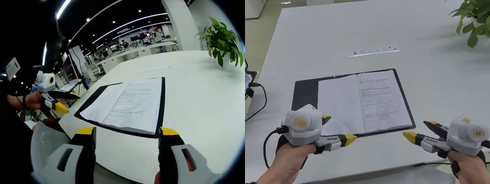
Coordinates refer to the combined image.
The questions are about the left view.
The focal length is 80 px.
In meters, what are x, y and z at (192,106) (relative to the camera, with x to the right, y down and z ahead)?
(0.212, 0.039, 0.193)

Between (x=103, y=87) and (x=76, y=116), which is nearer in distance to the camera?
(x=76, y=116)

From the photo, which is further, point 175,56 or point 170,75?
point 175,56

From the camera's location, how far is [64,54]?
337.4 centimetres

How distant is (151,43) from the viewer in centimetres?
404.2

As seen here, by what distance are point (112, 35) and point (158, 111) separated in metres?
6.42

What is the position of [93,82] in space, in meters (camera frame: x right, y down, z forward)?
(-1.535, -0.555, 3.655)

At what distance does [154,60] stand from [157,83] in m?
0.49

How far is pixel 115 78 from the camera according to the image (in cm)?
66.0

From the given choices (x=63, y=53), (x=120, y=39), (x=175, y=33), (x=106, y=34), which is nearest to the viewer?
(x=175, y=33)

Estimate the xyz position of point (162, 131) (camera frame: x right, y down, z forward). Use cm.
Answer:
(4.3, 4.4, 7.8)

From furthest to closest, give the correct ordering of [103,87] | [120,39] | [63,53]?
[120,39], [63,53], [103,87]

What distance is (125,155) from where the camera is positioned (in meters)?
0.16

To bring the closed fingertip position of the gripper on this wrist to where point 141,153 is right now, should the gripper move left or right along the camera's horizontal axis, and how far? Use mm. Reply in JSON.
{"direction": "right", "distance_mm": 33}

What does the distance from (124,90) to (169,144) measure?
365 millimetres

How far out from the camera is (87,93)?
653mm

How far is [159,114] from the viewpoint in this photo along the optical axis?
0.23m

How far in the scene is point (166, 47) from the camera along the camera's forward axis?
370.2 cm

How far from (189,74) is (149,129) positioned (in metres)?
0.37

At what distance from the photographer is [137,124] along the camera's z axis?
215 mm

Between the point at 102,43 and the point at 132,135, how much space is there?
6.40 m

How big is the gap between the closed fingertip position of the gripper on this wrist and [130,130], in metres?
0.10

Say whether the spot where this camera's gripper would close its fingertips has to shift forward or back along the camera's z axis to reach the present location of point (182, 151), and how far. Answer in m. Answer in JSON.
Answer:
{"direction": "back", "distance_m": 0.087}

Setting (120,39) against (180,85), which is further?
(120,39)

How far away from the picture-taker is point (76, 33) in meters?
2.40

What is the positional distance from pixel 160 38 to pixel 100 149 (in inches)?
187.00

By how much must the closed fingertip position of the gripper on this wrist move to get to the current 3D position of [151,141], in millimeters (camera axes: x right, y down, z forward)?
(62, 58, 45)
